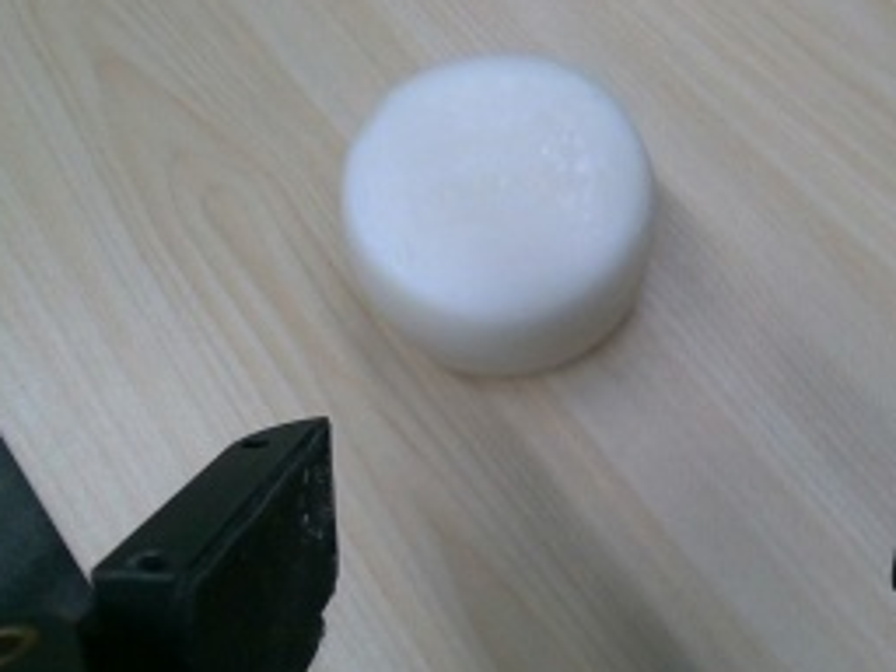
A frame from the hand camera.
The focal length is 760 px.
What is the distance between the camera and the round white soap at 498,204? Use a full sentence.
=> The z-distance from the camera to the round white soap at 498,204 is 15.0 cm.
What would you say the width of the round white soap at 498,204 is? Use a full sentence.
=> A gripper closing on the round white soap at 498,204 needs an opening of about 6.1 cm.
